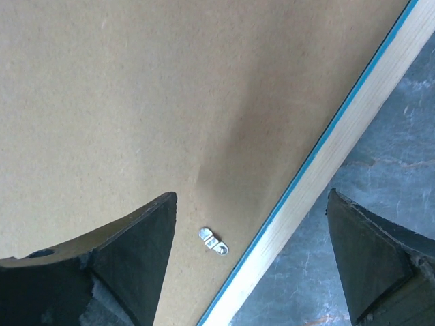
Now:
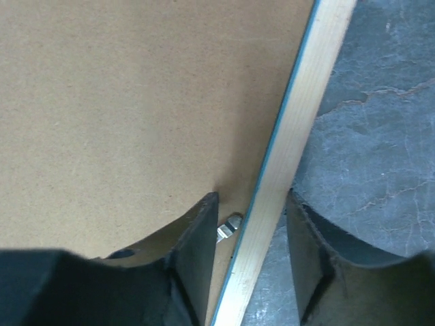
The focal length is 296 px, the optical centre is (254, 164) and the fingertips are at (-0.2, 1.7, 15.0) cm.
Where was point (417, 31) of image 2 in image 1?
[429, 119]
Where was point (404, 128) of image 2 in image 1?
[399, 194]
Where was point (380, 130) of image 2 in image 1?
[379, 191]
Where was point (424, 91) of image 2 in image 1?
[423, 168]
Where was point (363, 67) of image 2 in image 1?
[376, 137]
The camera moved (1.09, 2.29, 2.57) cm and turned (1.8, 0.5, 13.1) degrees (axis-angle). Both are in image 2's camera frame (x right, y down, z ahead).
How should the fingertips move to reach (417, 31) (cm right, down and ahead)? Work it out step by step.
In image 1: (429, 119)
Lens distortion: small
With the camera's turn undone = (429, 119) rotated by (-1.8, -0.5, -13.1) degrees = (411, 91)
Shift in y = 91 - 31 = 60 px
Pixels from centre = 91 - 164 = -73 px
Depth = (focal length * move down - pixels from centre * move ahead) / shift = (296 * 2.29 - (-73) * 2.57) / 60 = (677.84 - (-187.61)) / 60 = 865.45 / 60 = 14.4 cm
Right of the camera: about 8.1 cm
Down from the camera: about -6.6 cm
From the fingertips = (right, down, depth) - fingertips = (8.1, -6.6, 14.4) - (-0.2, 1.7, 15.0) = (8.3, -8.3, -0.6) cm
Between the fingers? no
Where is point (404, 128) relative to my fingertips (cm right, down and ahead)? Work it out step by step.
In image 1: (399, 194)
Lens distortion: small
With the camera's turn undone = (399, 194) rotated by (-1.8, -0.5, -13.1) degrees = (400, 170)
Shift in y = 170 - 128 = 42 px
Pixels from centre = 170 - 164 = 6 px
Depth = (focal length * move down - pixels from centre * move ahead) / shift = (296 * 2.29 - 6 * 2.57) / 42 = (677.84 - 15.42) / 42 = 662.42 / 42 = 15.8 cm
Right of the camera = (x - centre x) * depth / focal length = (404 - 254) * 15.8 / 296 = 8.0 cm
Down from the camera = (y - centre y) * depth / focal length = (128 - 164) * 15.8 / 296 = -1.9 cm
From the fingertips = (right, down, depth) - fingertips = (8.0, -1.9, 15.8) - (-0.2, 1.7, 15.0) = (8.2, -3.6, 0.8) cm
Between the fingers? no
